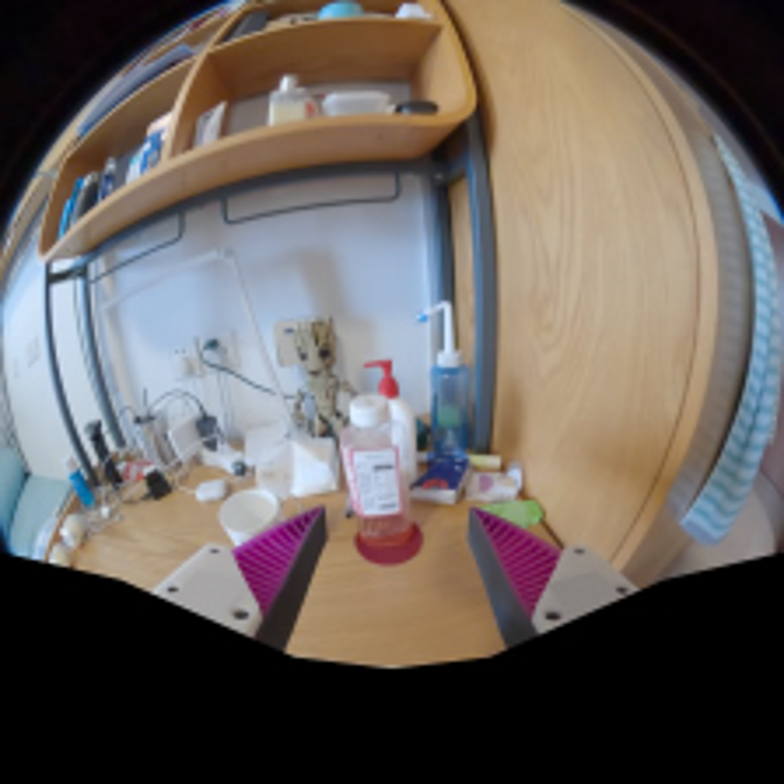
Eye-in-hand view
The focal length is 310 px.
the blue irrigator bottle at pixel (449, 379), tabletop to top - 169 millimeters.
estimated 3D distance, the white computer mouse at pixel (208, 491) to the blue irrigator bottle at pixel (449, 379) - 443 millimeters.
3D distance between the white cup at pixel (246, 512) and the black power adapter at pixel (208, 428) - 283 millimeters.
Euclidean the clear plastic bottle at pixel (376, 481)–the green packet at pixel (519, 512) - 207 millimeters.
